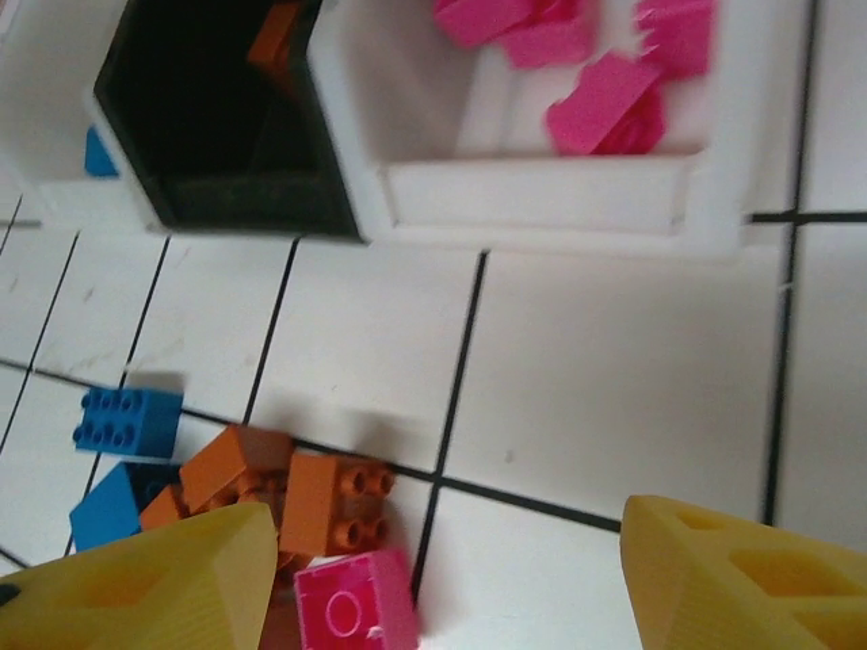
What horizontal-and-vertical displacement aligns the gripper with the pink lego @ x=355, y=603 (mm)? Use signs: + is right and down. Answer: (-27, +80)
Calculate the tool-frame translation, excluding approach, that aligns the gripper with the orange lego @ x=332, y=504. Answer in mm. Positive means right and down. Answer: (-35, +54)
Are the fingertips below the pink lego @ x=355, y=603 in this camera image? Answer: no
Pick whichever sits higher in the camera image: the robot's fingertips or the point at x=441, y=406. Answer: the point at x=441, y=406
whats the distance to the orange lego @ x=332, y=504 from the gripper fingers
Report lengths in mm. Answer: 89
